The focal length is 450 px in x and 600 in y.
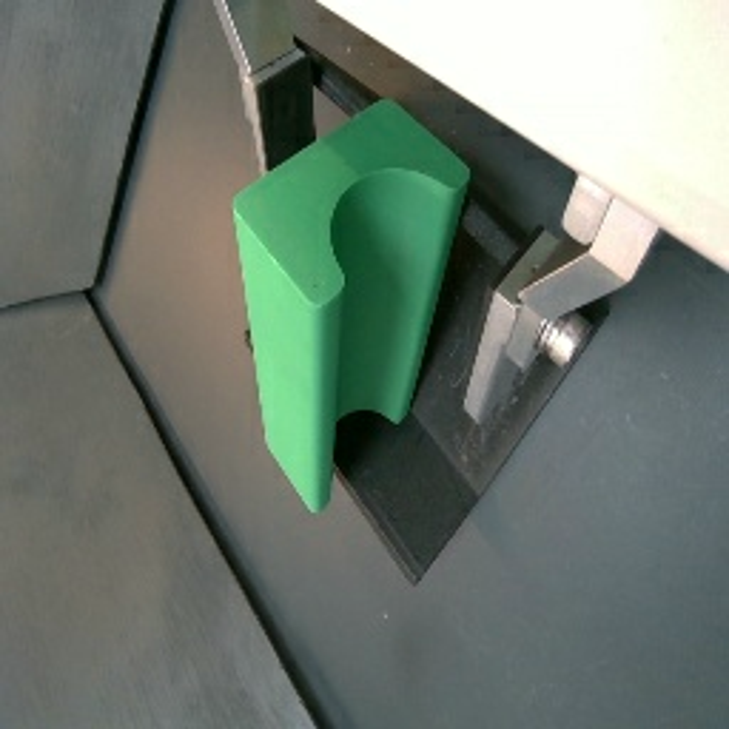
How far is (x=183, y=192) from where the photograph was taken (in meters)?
0.293

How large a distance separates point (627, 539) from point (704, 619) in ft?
0.097

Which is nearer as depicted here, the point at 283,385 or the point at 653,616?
the point at 283,385

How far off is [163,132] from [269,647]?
0.261m

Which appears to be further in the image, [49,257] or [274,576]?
[49,257]

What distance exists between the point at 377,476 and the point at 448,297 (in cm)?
6.7

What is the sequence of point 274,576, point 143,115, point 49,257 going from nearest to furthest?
point 274,576 → point 143,115 → point 49,257

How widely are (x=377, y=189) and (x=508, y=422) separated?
0.099m

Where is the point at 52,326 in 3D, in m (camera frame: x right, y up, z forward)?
(-0.245, 0.023, 0.356)

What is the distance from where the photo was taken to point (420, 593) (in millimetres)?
222

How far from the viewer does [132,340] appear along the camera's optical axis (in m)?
0.340

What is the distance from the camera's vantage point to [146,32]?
11.16 inches

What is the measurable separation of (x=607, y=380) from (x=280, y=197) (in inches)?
5.26

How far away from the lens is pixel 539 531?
188 mm

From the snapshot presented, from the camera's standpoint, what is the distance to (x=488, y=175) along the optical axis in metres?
0.187

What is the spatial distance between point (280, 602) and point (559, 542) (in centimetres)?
17.0

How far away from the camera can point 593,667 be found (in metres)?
0.180

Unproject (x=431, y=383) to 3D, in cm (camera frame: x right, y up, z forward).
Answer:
(3.4, -0.6, 20.1)

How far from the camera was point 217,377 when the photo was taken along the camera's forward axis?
11.43 inches

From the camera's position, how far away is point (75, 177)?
1.044ft

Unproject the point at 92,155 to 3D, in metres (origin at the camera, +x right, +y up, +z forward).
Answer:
(-0.187, 0.111, 0.313)

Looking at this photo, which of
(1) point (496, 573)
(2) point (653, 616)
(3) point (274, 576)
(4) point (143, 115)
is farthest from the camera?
(4) point (143, 115)

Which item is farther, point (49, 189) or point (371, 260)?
point (49, 189)
